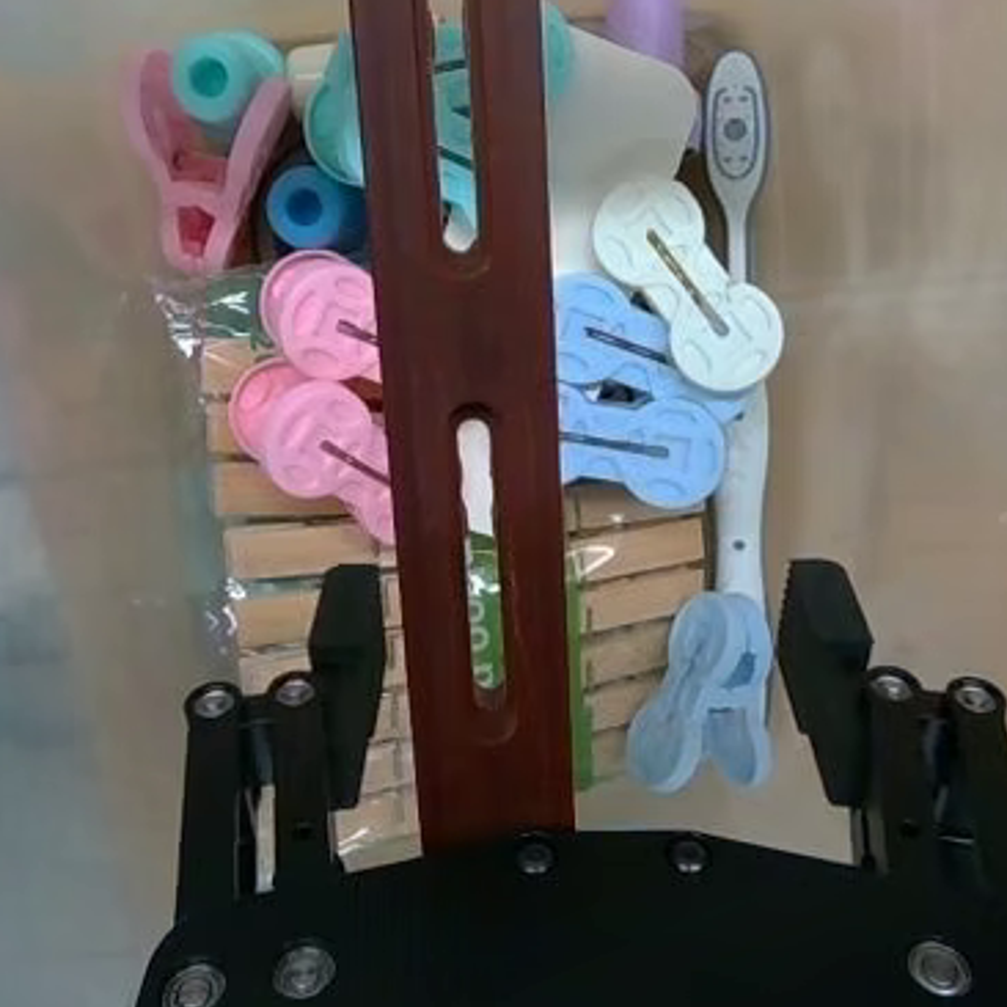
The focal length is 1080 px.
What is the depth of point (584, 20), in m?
0.261
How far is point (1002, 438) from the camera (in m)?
0.295
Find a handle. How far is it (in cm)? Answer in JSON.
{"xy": [491, 243], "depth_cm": 12.5}
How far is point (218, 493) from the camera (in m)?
0.257
